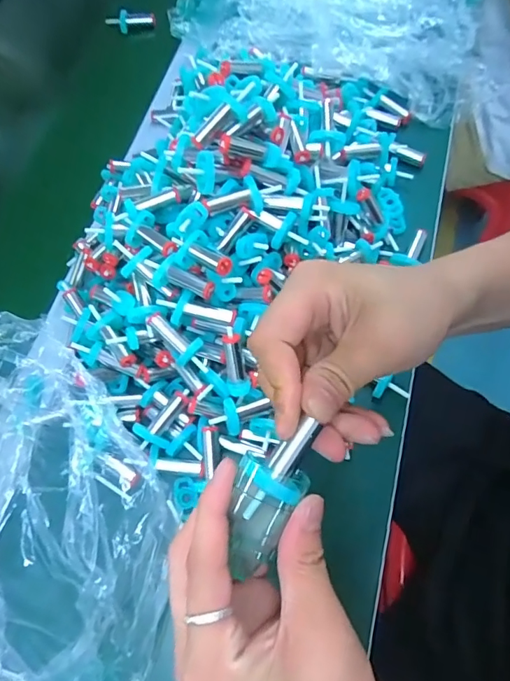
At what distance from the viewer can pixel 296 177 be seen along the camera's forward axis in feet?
1.236

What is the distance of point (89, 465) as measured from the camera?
29.2 centimetres

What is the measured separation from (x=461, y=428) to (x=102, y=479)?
1.226 ft

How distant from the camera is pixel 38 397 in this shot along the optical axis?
29.2 centimetres

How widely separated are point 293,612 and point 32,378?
0.210 metres

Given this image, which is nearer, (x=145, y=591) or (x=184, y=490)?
(x=145, y=591)

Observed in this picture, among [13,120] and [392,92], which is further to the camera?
[13,120]

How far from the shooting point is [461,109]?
1.625 ft

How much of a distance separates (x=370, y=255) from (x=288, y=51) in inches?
10.56

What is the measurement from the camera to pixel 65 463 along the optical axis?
281 millimetres

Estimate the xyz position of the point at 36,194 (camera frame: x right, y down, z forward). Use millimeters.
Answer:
(-432, -286, 884)

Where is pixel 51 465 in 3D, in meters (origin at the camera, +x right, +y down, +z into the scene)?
(-0.123, 0.075, 0.272)

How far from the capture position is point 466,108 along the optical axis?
0.498 m

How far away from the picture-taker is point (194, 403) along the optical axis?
36.9 cm

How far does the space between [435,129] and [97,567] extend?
1.711 ft

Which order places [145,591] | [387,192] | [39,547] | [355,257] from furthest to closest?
1. [387,192]
2. [355,257]
3. [145,591]
4. [39,547]

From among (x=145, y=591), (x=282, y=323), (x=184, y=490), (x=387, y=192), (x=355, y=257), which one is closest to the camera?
(x=282, y=323)

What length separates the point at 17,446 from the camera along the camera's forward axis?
0.262 metres

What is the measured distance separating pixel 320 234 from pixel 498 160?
49.0 cm

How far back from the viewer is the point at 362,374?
0.218 m

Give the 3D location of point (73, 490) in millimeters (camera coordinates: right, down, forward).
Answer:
(-114, 94, 283)

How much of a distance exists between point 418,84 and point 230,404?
1.351ft

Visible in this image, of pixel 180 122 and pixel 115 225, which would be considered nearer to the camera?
pixel 115 225
